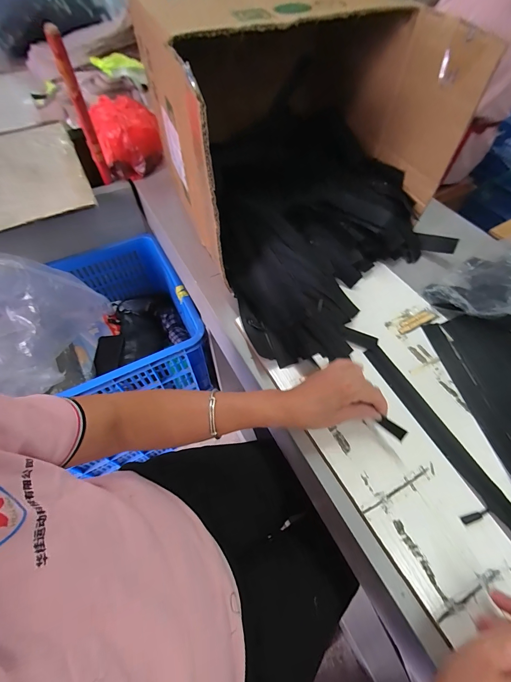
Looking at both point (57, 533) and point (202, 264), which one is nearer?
point (57, 533)

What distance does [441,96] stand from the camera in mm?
477

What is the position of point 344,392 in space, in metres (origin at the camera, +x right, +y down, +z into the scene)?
(0.104, 0.060, 0.363)

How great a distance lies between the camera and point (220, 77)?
0.66 meters

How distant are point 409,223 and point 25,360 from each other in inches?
33.57

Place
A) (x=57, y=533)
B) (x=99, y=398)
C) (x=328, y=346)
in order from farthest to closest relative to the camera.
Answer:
(x=328, y=346) > (x=99, y=398) > (x=57, y=533)

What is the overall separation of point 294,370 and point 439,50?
52.3 centimetres

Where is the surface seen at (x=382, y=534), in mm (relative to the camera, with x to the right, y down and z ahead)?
(147, 225, 360)

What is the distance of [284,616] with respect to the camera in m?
0.40

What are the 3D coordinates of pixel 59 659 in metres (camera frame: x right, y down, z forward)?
(-0.121, 0.198, 0.193)

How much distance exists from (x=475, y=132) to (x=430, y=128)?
760 millimetres

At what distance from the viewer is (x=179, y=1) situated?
499mm

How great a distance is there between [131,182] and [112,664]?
0.84 meters

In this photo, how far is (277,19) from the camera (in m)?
0.42

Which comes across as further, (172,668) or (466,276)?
(466,276)

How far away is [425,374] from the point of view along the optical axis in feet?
1.55

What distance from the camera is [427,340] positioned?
1.646 ft

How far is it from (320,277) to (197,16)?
50.8 cm

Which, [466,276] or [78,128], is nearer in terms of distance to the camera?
[466,276]

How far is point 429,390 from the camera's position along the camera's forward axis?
45.9 centimetres

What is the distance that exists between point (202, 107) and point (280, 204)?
10.36 inches

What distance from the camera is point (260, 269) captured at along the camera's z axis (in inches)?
20.90

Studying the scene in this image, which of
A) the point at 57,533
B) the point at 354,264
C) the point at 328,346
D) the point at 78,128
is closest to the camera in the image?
the point at 57,533
